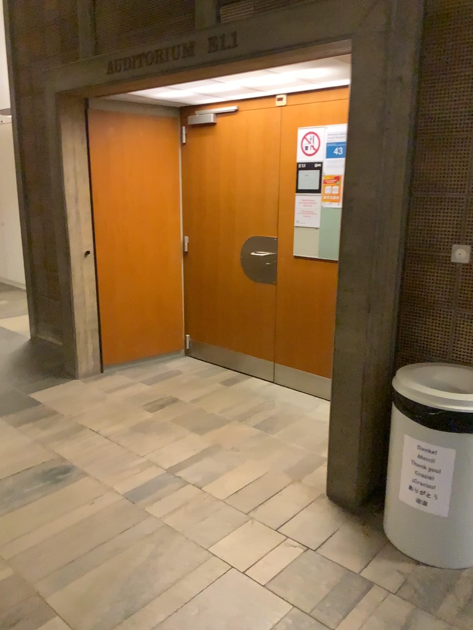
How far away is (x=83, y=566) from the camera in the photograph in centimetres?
209

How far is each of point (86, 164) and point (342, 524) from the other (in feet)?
9.74

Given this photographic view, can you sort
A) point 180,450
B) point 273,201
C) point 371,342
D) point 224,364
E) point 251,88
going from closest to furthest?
point 371,342 < point 180,450 < point 251,88 < point 273,201 < point 224,364

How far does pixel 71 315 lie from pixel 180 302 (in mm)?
998

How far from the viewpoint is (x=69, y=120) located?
368cm

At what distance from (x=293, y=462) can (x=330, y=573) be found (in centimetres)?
87

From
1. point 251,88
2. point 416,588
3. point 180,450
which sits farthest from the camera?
point 251,88

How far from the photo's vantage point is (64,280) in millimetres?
3963

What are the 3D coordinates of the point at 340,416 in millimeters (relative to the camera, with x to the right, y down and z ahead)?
(484, 500, 2424)

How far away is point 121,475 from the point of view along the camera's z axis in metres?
2.75

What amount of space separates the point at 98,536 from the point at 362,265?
64.6 inches

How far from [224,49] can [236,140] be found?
1338 millimetres

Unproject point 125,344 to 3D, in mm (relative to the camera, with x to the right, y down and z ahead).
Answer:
(-919, 306, 4379)

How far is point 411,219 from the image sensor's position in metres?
2.44

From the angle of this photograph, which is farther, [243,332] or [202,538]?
[243,332]

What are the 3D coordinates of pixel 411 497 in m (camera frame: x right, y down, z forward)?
(0.72, 0.77, 2.14)

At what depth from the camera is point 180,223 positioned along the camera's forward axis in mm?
4496

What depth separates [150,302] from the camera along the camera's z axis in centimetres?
443

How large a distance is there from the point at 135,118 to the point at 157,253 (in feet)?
3.51

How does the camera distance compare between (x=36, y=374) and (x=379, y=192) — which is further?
(x=36, y=374)

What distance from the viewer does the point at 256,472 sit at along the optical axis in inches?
111

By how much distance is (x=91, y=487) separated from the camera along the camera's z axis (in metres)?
2.63

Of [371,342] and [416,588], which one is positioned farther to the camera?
[371,342]
